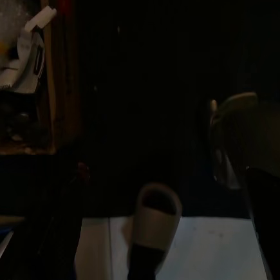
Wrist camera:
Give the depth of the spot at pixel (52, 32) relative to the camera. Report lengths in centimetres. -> roughly 39.1 centimetres
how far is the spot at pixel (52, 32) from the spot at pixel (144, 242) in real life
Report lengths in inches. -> roughly 16.9 inches
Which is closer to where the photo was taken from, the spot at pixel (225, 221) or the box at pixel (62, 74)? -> the box at pixel (62, 74)
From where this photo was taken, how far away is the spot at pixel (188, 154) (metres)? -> roughly 0.549 metres
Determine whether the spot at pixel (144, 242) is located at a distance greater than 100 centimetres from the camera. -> no
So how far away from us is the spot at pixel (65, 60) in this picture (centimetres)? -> roughly 44.9 centimetres
